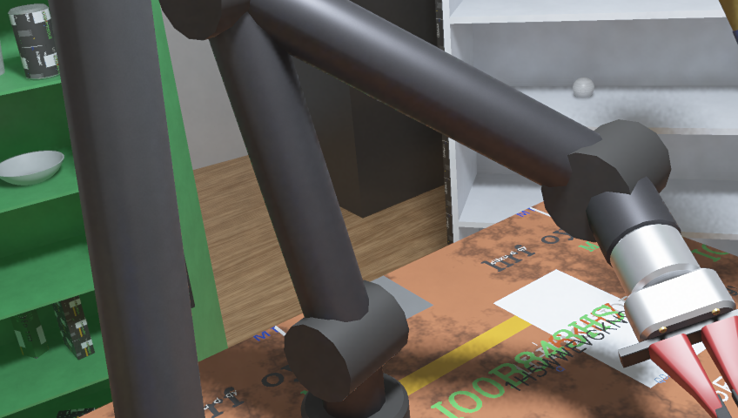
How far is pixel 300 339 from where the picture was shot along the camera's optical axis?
63.0cm

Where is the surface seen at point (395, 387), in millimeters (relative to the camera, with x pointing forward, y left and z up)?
(693, -23, -155)

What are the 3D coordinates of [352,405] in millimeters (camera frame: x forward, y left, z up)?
(651, 14, -161)

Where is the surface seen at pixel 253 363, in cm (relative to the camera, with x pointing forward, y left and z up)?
(80.1, 11.6, -15.6)

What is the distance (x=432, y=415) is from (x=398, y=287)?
0.731 ft

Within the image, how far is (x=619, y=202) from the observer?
0.560 m

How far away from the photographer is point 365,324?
0.629 metres

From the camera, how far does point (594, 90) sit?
1.673 metres

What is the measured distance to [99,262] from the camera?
0.413 meters

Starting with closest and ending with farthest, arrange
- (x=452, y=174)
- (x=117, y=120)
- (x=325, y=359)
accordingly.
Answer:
(x=117, y=120) < (x=325, y=359) < (x=452, y=174)

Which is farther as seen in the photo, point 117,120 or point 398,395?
point 398,395

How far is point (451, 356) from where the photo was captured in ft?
2.569

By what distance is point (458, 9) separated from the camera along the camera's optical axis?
1.520m

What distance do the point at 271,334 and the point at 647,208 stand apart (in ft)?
1.437

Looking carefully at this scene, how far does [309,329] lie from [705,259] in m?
0.519

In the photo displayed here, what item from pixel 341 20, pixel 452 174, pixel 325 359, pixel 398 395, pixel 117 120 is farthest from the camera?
pixel 452 174

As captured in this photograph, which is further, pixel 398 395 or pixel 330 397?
pixel 398 395

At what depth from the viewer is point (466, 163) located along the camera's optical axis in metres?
1.706

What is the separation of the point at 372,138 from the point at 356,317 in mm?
1995

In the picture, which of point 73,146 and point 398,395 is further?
point 398,395

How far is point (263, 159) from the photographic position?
59.0cm

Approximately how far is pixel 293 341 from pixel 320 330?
0.038m

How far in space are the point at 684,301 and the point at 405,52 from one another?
0.251 m
